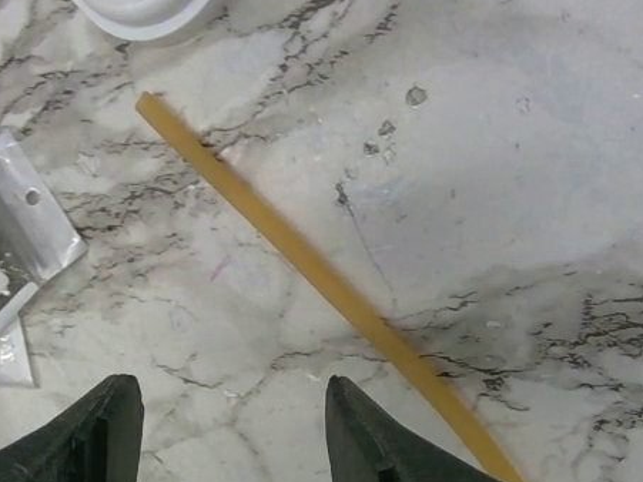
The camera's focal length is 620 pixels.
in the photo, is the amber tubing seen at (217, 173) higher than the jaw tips Yes.
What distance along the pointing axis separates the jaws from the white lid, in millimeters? 111 millimetres along the approach axis.
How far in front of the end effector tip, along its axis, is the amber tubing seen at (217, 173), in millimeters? 85 millimetres ahead.
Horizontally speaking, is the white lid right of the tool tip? No
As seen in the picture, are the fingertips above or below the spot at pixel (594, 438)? In the picture, the fingertips are above the spot at pixel (594, 438).
